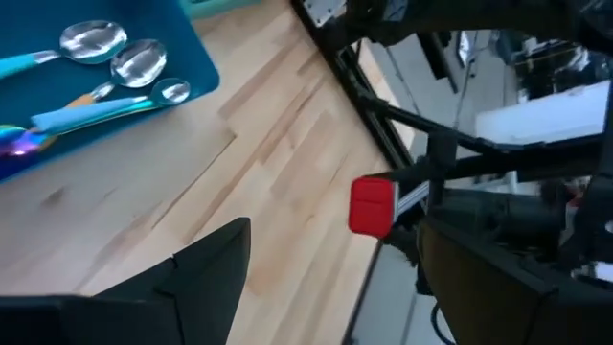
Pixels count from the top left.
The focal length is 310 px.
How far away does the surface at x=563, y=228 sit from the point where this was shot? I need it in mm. 306 millimetres
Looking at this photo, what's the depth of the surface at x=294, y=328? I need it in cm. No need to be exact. 45 centimetres
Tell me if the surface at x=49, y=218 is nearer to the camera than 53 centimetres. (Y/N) Y
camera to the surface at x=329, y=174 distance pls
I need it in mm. 560 millimetres
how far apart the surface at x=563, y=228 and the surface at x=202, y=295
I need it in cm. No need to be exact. 37 centimetres
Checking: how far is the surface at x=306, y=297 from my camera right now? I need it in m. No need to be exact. 0.47 metres
